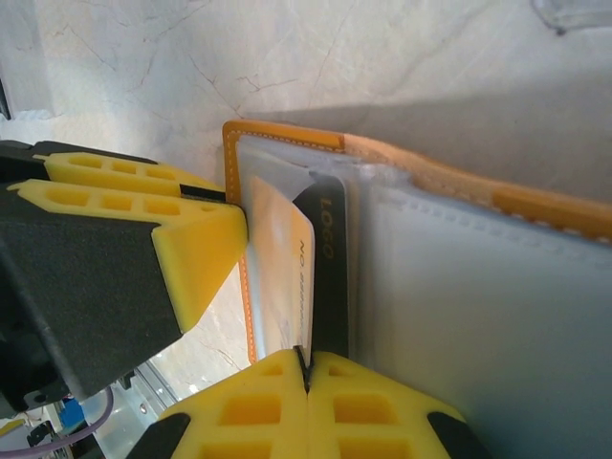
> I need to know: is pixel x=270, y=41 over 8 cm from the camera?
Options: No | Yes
Yes
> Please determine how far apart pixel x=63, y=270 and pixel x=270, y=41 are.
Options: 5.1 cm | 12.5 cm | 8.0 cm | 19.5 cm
8.0 cm
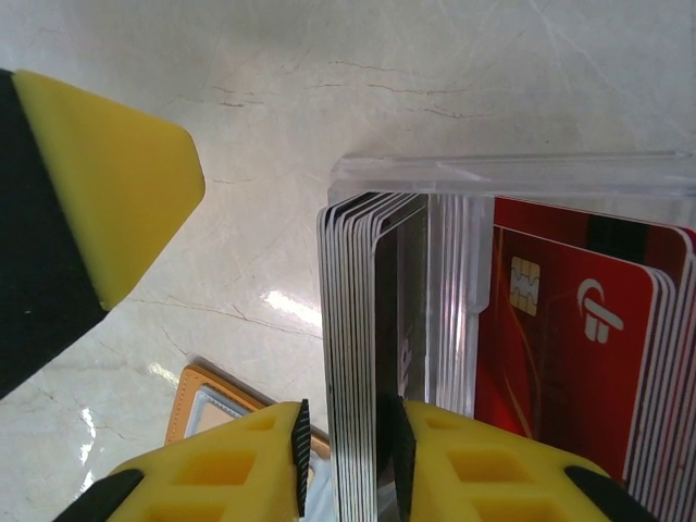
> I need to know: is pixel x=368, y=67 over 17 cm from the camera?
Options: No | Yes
No
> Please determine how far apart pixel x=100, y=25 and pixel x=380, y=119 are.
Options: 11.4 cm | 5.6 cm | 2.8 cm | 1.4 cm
11.4 cm
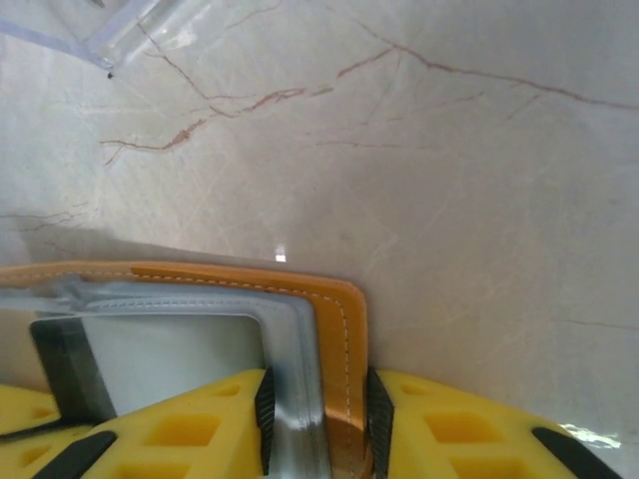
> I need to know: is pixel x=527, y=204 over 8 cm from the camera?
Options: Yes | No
No
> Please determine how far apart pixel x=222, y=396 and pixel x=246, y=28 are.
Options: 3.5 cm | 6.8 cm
6.8 cm
